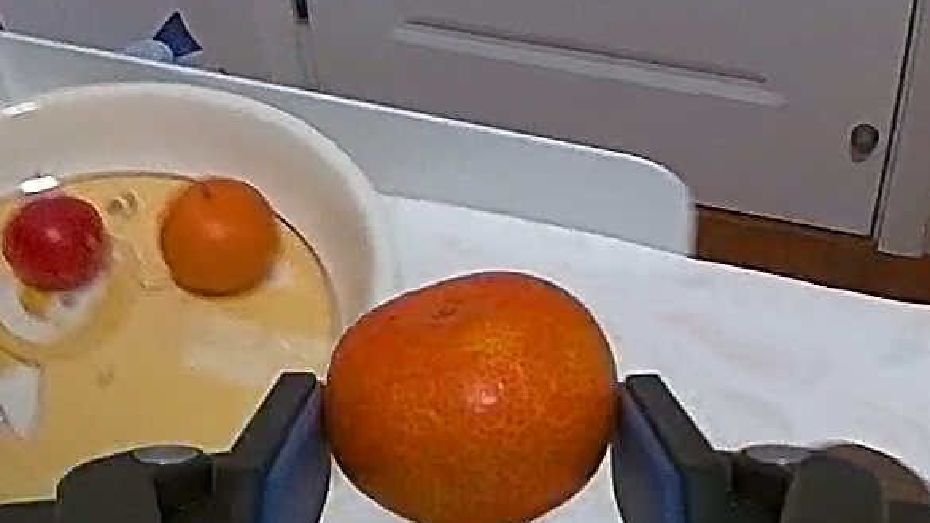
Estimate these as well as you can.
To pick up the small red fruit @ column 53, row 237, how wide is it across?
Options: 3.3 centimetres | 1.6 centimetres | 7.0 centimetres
3.3 centimetres
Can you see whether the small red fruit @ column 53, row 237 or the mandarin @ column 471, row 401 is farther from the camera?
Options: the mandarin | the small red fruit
the small red fruit
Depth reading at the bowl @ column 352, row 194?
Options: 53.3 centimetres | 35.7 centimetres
35.7 centimetres
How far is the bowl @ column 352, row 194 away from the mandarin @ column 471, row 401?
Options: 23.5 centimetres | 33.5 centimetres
23.5 centimetres
